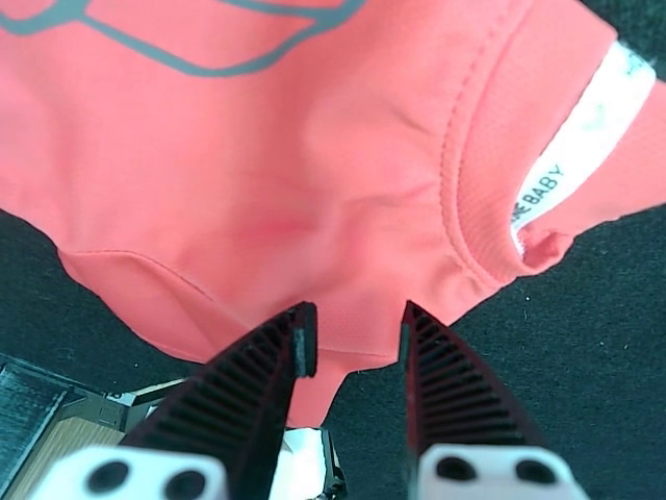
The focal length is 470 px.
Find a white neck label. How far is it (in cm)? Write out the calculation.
Location: (592, 126)
Opposite edges: (553, 136), (599, 166)
Apparent size = √((599 − 553)² + (166 − 136)²) = 55 px
True size ≈ 1.3 cm
Distance from the camera = focal length × true size / apparent size = 470 × 1.3 / 55 = 11.1 cm
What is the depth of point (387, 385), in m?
0.229
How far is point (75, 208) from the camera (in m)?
0.155
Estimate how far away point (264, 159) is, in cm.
13.6
